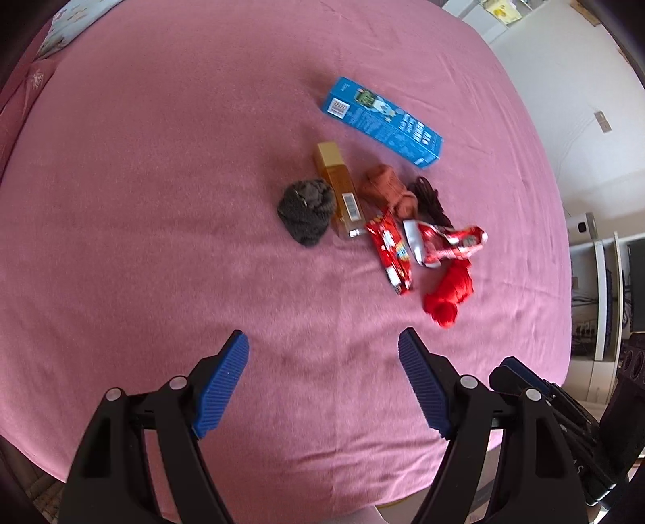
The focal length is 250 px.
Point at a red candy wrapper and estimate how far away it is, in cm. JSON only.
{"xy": [393, 251], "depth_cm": 27.4}
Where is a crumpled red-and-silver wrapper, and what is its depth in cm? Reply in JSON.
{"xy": [443, 241], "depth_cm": 27.1}
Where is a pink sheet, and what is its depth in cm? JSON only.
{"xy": [141, 201], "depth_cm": 22.4}
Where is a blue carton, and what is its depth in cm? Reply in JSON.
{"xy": [381, 120], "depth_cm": 27.8}
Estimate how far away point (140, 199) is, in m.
0.224
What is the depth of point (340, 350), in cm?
27.2
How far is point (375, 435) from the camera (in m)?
0.263
